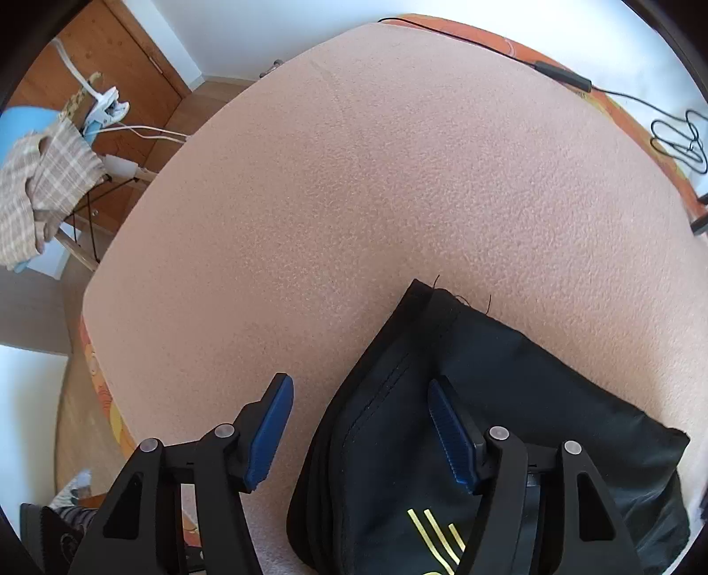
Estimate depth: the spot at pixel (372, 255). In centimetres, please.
~13.9 cm
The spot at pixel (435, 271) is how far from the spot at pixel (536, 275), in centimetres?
~5.7 cm
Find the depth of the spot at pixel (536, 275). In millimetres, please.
~123 mm
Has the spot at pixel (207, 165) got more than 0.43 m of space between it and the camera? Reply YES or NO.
NO
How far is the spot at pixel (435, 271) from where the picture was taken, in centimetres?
~13.2 cm
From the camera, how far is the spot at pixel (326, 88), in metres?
~0.178 m
